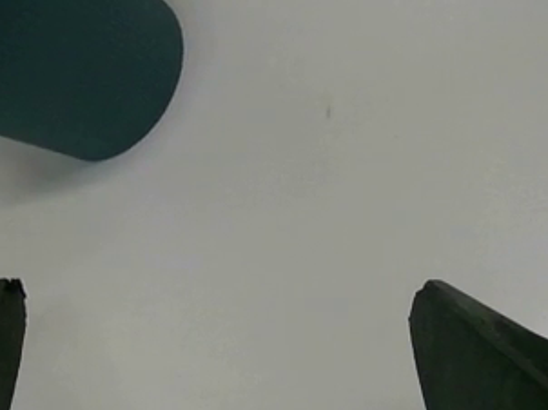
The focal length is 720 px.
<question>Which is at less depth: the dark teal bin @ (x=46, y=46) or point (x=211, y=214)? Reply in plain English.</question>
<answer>the dark teal bin @ (x=46, y=46)</answer>
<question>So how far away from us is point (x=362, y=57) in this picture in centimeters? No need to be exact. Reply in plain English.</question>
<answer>Its depth is about 52 centimetres.</answer>
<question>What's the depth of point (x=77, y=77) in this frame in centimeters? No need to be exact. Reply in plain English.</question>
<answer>Close to 51 centimetres.</answer>
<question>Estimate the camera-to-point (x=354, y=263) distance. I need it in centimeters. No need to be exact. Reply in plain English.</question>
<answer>I'd say 48 centimetres.</answer>
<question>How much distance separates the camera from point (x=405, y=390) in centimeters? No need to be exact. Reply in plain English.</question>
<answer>Point (x=405, y=390) sits about 45 centimetres away.</answer>
